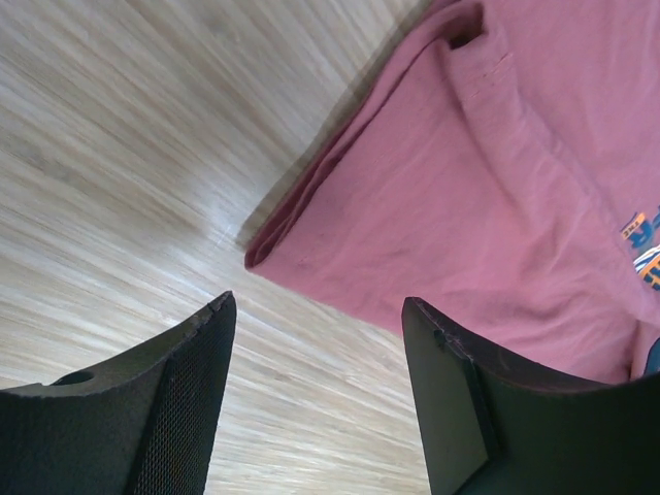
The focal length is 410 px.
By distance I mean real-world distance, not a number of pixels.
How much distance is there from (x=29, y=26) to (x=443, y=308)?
0.224 meters

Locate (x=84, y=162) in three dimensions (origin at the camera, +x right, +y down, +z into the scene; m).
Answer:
(-0.080, -0.028, 0.130)

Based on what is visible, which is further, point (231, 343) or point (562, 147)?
point (562, 147)

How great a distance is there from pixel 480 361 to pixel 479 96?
0.397 feet

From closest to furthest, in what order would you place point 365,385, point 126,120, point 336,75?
point 126,120, point 336,75, point 365,385

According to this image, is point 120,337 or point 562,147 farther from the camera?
point 562,147

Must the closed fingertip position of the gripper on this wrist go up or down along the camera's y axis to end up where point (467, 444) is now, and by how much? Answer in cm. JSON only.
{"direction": "down", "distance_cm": 2.2}

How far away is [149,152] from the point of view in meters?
0.136

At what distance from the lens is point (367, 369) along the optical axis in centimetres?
26.1

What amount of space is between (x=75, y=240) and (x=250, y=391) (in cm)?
12.4

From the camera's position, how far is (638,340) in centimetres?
39.9

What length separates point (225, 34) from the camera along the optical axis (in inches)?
5.00

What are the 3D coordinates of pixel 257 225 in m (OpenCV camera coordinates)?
(-0.031, -0.010, 0.169)

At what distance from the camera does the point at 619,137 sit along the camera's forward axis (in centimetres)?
23.9

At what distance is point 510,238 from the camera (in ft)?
0.804

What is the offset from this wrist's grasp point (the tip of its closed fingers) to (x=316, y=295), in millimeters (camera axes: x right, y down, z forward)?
(-4, 4, 44)

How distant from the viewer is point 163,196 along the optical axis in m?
0.147

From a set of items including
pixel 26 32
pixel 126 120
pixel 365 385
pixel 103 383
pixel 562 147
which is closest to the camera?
pixel 103 383

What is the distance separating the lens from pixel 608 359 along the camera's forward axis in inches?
15.48

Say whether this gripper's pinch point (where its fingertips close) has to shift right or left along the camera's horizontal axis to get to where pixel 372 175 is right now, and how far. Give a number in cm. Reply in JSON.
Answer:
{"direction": "right", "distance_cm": 2.1}

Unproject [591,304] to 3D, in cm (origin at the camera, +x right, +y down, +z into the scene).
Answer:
(20.8, 4.4, 32.1)

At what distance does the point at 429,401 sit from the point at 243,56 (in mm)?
122

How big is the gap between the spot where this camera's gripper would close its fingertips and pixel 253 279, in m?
0.048

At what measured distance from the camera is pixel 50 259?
0.466 feet

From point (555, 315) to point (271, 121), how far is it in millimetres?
267

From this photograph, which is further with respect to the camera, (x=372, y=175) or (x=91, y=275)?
(x=372, y=175)

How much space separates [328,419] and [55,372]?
0.168 metres
